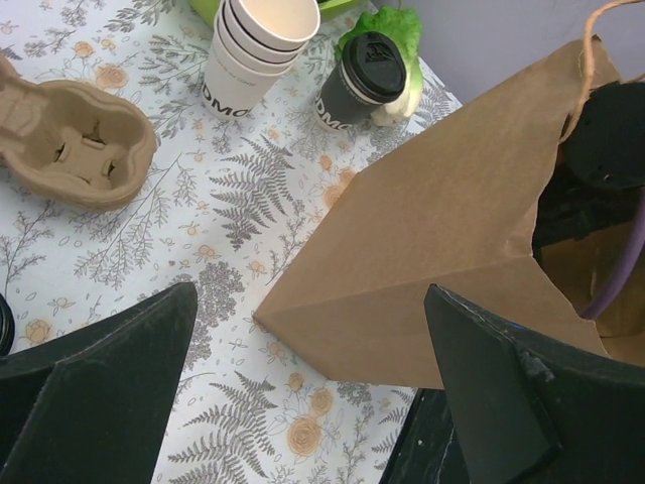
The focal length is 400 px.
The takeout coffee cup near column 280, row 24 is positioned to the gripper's left.
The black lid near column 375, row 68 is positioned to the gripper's right.
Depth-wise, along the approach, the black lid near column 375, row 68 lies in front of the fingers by 375 mm.
